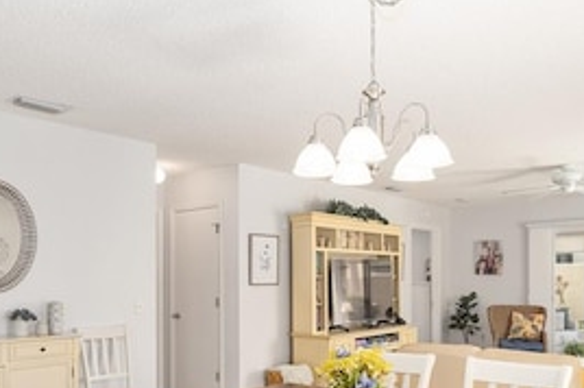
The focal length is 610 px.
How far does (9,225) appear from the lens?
416 cm

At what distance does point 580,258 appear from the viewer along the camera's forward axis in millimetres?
8079

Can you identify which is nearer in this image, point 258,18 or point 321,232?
point 258,18

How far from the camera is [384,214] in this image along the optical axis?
771 cm

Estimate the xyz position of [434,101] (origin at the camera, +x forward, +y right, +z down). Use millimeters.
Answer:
(3859, 874, -542)

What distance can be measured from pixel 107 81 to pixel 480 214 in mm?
6590

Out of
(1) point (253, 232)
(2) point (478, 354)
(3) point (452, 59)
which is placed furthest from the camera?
(1) point (253, 232)

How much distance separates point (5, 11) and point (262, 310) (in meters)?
3.83

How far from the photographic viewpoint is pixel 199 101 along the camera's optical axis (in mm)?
3911

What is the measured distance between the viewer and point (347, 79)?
3494 mm

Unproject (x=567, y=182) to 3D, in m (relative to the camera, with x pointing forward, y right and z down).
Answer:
(5.80, 2.59, -0.08)

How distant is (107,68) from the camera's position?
336 cm

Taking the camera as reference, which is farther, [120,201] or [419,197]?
[419,197]

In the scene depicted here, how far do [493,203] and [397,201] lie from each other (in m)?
1.58

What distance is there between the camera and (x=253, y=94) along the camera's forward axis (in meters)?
3.77

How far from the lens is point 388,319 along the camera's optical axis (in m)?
6.97

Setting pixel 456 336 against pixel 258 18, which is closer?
pixel 258 18

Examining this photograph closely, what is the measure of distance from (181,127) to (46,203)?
1.10 m

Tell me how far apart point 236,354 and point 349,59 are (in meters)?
3.31

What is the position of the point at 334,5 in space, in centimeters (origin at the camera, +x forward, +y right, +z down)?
(262, 17, -74)

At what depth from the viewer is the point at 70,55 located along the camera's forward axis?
10.5 feet

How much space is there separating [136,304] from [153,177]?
1.04m

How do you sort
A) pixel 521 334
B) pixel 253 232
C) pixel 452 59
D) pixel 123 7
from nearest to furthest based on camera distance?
pixel 123 7
pixel 452 59
pixel 253 232
pixel 521 334
